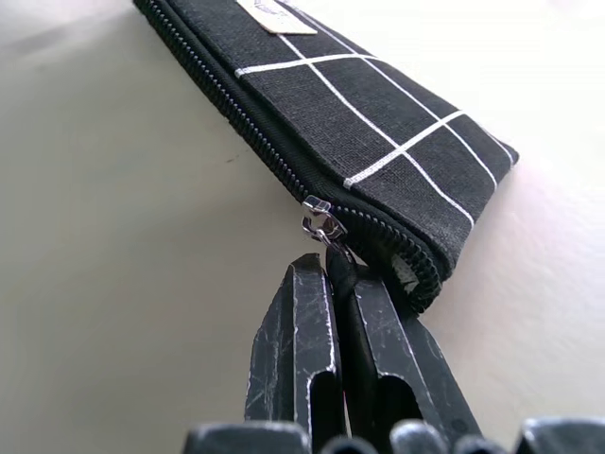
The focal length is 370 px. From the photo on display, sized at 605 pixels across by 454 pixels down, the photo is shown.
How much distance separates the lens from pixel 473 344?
0.117m

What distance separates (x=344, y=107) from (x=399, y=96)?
0.031 metres

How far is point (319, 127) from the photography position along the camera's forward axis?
0.332 feet

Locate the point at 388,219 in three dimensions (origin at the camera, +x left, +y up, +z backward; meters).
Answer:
(-0.020, 0.002, -0.083)

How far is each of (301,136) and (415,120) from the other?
0.052m

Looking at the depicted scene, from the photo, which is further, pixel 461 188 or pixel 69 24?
pixel 69 24

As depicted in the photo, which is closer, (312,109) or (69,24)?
(312,109)

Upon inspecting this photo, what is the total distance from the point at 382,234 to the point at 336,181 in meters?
0.018

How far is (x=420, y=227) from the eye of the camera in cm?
8.5

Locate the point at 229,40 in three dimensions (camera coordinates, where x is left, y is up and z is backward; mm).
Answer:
(21, 57, -114)

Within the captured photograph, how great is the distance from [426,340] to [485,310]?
0.237 ft

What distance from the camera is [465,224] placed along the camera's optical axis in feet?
0.333

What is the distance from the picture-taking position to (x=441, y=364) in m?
0.061

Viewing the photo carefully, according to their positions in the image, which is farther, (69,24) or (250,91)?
(69,24)

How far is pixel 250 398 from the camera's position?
5.7 cm

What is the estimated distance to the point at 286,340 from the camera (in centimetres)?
6.3

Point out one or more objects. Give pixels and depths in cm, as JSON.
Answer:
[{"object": "zipper pull strap", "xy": [341, 267], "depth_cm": 8.3}]

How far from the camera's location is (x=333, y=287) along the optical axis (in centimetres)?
8.0
